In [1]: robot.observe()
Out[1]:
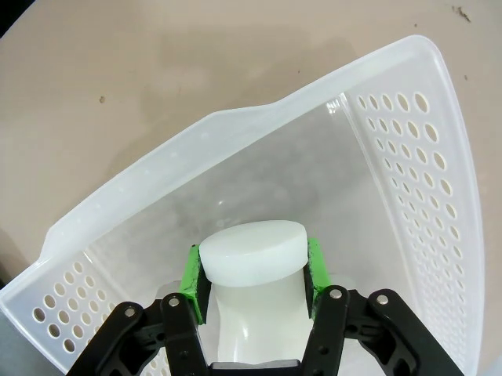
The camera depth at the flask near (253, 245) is 12.7 centimetres.
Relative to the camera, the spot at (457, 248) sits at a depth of 10.7 centimetres.
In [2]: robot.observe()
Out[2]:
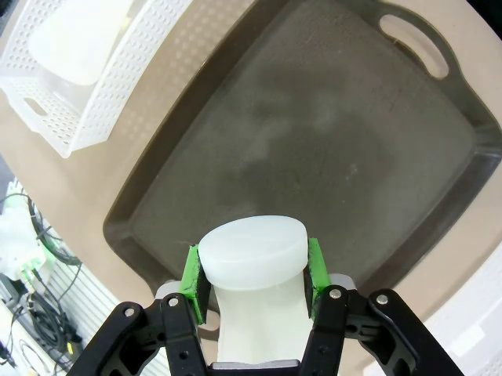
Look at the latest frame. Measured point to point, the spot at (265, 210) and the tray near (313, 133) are 9.0 centimetres apart.
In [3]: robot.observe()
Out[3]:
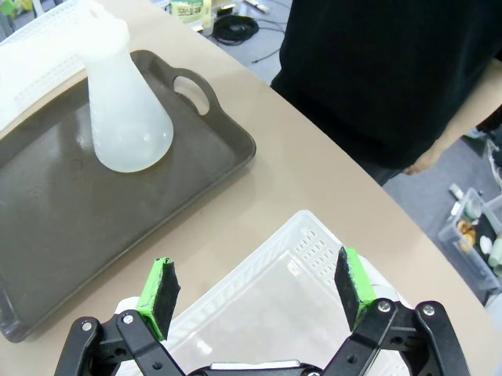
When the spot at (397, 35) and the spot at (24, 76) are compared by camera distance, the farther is the spot at (24, 76).
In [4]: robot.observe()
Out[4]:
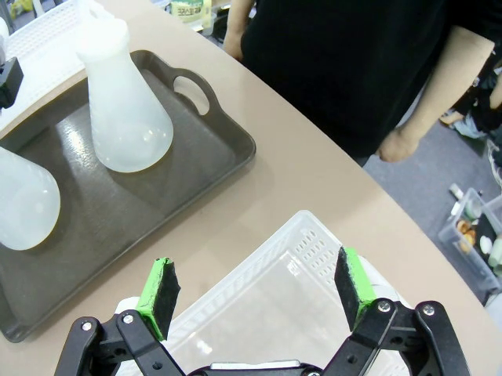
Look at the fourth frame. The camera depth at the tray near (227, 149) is 35.5 centimetres.
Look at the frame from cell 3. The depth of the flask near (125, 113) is 25.5 centimetres.
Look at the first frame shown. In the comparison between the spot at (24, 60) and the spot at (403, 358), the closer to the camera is the spot at (403, 358).
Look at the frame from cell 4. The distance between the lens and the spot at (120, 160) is 30.1 centimetres.
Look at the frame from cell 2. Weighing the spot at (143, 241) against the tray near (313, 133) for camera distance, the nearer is the tray near (313, 133).
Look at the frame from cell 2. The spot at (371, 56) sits 23.5 centimetres from the camera.
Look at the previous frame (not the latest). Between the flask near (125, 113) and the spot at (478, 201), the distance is 160.2 centimetres.
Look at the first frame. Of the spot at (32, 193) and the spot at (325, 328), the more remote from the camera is the spot at (32, 193).
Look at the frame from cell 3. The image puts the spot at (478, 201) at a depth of 115.6 centimetres.
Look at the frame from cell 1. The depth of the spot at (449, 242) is 11.2 centimetres.
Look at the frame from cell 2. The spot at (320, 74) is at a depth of 24.9 centimetres.
